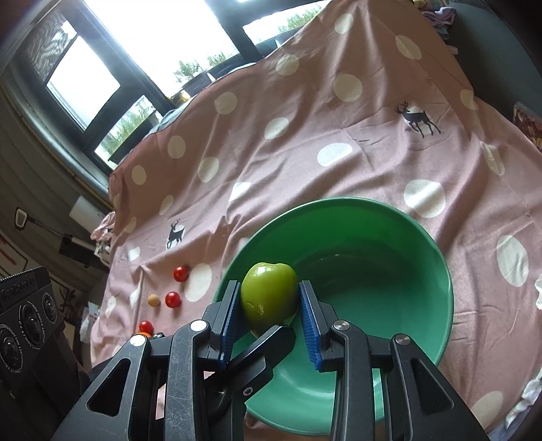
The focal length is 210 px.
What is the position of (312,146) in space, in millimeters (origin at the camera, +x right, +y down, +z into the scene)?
(84, -173, 387)

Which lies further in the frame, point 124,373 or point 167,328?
point 167,328

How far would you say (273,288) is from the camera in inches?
4.18

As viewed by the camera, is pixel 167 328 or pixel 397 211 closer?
pixel 397 211

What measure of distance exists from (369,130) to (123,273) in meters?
0.731

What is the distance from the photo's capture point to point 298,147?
1.325ft

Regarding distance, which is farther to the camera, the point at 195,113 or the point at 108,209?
the point at 108,209

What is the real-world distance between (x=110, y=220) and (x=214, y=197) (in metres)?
0.639

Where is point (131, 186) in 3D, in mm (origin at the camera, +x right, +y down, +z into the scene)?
(-496, -168, 617)

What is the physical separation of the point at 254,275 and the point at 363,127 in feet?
1.259

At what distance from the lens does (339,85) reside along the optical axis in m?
0.361

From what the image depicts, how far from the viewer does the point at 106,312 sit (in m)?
0.438

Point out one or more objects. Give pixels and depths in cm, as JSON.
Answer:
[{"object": "green bowl", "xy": [339, 202], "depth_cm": 19.0}, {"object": "green fruit", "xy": [268, 292], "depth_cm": 10.5}]

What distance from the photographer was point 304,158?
0.380m

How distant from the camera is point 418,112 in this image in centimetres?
27.9

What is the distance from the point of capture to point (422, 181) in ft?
0.769

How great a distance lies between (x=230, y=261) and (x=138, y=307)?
9.92 inches

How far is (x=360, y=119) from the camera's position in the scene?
35.6 cm
